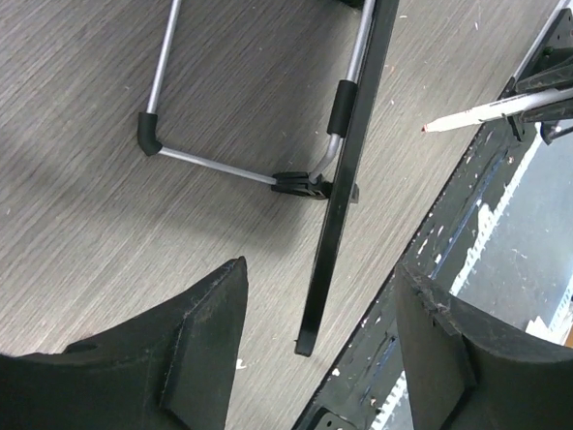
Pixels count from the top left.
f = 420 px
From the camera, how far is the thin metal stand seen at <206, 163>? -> It's 0.289m away.
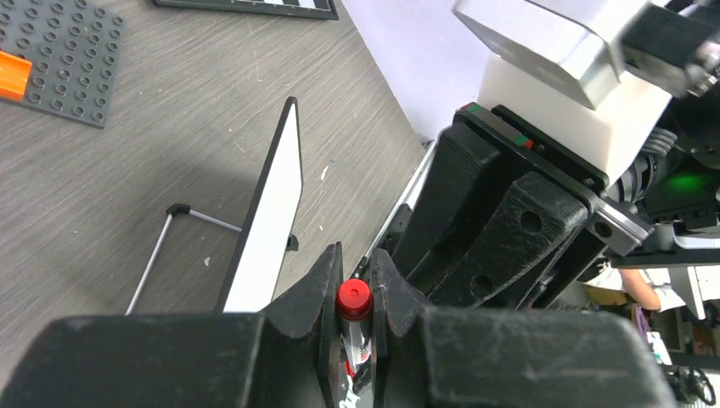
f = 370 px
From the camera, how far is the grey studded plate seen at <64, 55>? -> It's 0.346m away.
